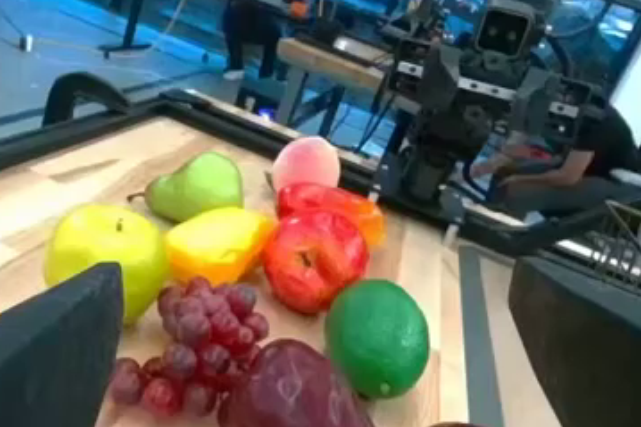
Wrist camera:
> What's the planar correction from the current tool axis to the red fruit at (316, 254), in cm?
In the gripper's frame, pointing the fingers straight at the red fruit at (316, 254) calls for a shift of 2.8 centimetres to the right and 14.1 centimetres down.
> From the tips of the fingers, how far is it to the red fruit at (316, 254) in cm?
32.8 centimetres from the fingertips.
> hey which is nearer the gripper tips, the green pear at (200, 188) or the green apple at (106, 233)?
The nearer one: the green apple.
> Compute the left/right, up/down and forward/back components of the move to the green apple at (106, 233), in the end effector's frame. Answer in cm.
You'd move 10.7 centimetres to the left, 9.2 centimetres down and 22.6 centimetres forward.
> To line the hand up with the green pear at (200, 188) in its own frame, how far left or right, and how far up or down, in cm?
The alignment correction needed for the green pear at (200, 188) in the gripper frame is 6.7 centimetres to the left and 11.8 centimetres down.
